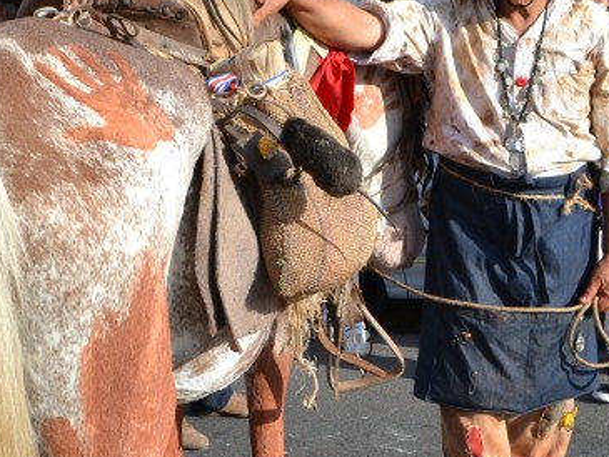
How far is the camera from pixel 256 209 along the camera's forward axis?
2909mm

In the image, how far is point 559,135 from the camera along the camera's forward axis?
3569 millimetres

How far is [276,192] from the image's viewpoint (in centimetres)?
285

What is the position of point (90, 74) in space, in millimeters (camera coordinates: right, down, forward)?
(-397, -287, 2408)

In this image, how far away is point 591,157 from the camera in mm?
3637

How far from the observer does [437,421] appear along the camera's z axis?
560 cm

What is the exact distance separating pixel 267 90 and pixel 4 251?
1107 mm

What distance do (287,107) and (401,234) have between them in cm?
98

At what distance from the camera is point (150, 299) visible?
7.62 ft

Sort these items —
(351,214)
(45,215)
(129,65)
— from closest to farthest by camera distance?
(45,215), (129,65), (351,214)

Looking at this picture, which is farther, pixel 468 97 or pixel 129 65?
pixel 468 97

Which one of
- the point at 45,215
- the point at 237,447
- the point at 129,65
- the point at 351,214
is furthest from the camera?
the point at 237,447

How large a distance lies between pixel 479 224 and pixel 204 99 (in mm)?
1234

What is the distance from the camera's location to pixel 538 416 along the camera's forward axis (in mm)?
3887

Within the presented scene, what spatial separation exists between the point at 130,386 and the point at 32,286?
0.28 metres

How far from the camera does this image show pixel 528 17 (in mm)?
3575

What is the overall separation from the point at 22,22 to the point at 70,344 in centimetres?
73

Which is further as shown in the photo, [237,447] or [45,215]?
[237,447]

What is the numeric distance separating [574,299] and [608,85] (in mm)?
605

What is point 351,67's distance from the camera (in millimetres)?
3668

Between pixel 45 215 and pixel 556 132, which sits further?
pixel 556 132

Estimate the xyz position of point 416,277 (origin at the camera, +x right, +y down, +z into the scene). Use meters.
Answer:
(0.57, 0.25, 6.91)

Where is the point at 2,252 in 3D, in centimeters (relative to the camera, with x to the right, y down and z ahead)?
(-47, 4, 203)
